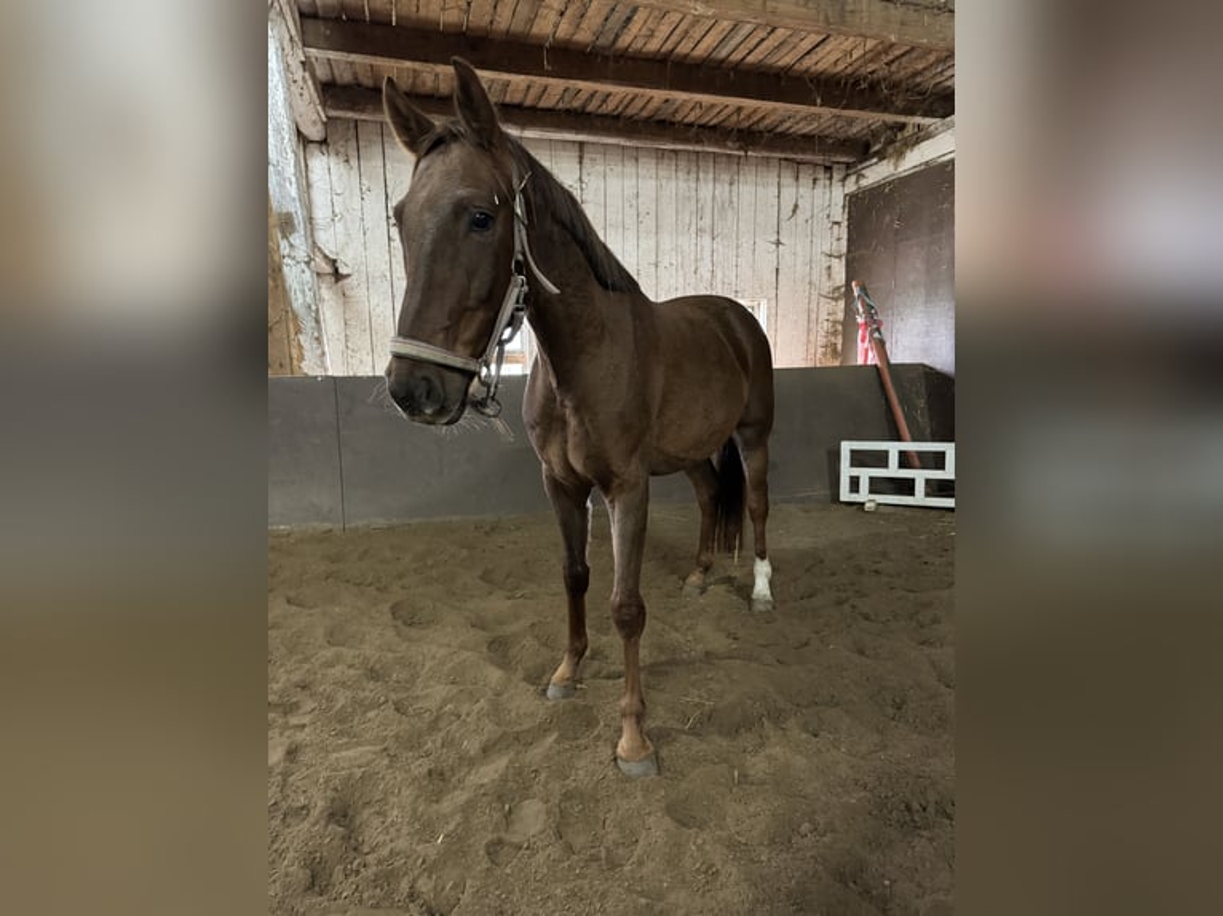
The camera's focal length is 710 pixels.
Q1. distance camera the chestnut horse
A. 2.05 metres
B. 0.95 metres
A1. A

